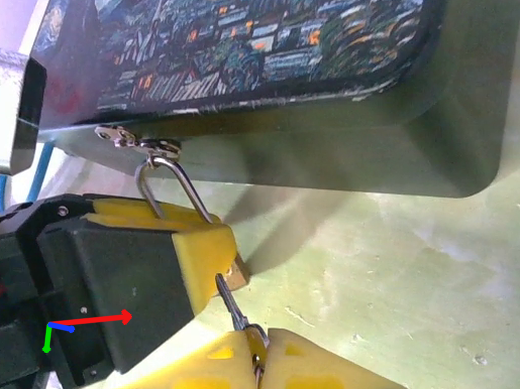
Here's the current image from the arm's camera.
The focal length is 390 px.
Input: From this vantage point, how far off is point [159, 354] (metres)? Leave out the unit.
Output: 0.218
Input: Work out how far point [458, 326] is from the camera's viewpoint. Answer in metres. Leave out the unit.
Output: 0.133
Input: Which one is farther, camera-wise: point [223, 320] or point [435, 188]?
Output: point [223, 320]
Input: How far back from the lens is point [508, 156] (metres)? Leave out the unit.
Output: 0.138
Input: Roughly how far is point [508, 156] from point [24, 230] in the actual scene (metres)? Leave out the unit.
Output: 0.171
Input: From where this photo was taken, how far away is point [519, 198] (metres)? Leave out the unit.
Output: 0.133
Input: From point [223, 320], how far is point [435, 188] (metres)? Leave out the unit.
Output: 0.118
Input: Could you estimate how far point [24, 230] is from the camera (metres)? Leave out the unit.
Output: 0.135
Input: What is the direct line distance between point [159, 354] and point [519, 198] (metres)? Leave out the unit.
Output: 0.189
